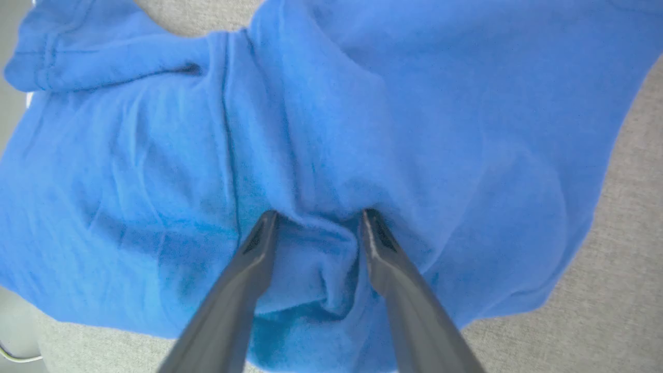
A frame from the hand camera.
### how far away is the point at (268, 86) from the camera in this shot
(in cm)
11.0 cm

### What's the z-distance of the point at (424, 195) from the camera (cm)?
10.7 cm

### the camera and the point at (55, 96) less than 20 cm apart?
Yes

